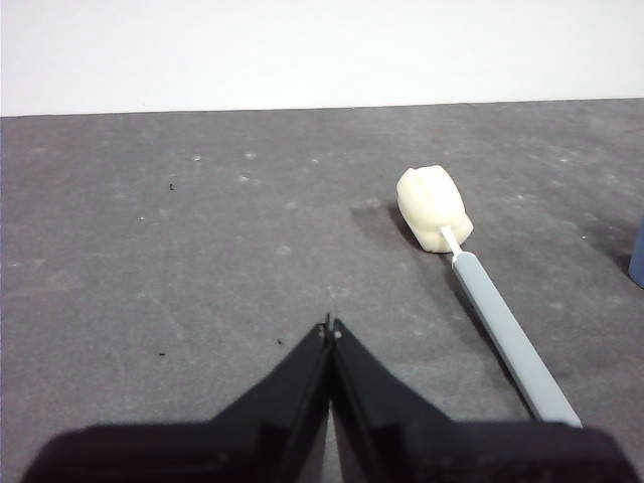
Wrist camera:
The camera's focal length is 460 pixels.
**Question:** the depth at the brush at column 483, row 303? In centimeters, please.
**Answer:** 31.2 cm.

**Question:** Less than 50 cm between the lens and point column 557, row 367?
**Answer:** Yes.

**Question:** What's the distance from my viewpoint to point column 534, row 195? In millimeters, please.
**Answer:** 513 mm.

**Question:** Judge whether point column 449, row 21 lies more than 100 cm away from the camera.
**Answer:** No.

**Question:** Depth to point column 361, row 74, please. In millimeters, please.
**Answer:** 735 mm.

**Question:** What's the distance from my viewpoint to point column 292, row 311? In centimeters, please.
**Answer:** 32.4 cm.

